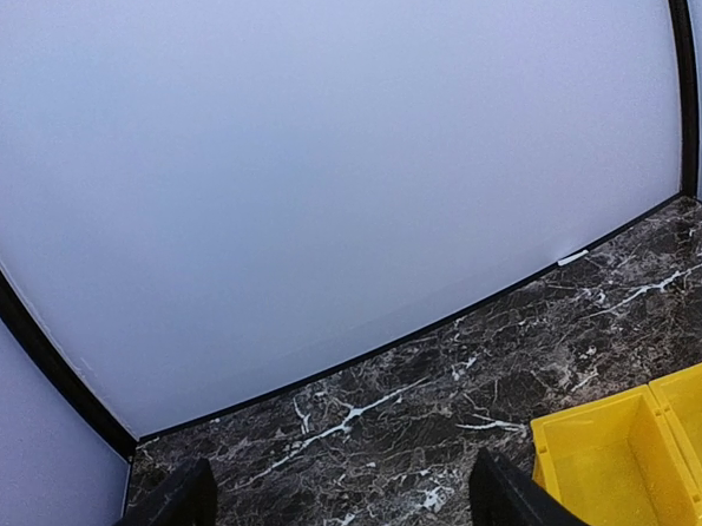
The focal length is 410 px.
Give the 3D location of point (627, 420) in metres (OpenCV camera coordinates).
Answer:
(0.261, 0.146, 0.300)

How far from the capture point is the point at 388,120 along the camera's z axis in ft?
1.550

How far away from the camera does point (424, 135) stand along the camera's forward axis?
1.610ft

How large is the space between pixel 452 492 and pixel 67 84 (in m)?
0.612

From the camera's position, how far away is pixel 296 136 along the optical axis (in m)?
0.454

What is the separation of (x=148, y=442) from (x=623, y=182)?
916mm

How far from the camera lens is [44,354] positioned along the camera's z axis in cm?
45.5

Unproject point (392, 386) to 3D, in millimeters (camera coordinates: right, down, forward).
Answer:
(54, 159, 508)

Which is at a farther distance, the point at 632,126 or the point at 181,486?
the point at 632,126

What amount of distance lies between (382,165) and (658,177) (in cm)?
58.2

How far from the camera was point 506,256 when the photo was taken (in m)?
0.599

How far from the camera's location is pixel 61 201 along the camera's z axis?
16.00 inches

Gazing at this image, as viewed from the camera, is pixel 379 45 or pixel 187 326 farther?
pixel 187 326

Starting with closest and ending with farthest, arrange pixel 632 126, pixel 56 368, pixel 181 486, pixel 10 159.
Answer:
pixel 181 486
pixel 10 159
pixel 56 368
pixel 632 126

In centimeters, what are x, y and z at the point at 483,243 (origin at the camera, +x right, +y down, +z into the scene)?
(19.5, -2.9, 57.8)

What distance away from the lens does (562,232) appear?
1.998 feet

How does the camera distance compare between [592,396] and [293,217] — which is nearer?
[592,396]

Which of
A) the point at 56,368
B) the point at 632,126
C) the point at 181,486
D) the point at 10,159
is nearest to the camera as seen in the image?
the point at 181,486

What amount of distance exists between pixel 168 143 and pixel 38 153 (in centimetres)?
17.3

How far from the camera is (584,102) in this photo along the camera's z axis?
52.5 cm

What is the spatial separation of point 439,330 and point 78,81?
57.5 centimetres

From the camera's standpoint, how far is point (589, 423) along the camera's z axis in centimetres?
30.3

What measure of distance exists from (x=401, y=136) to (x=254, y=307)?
0.293m
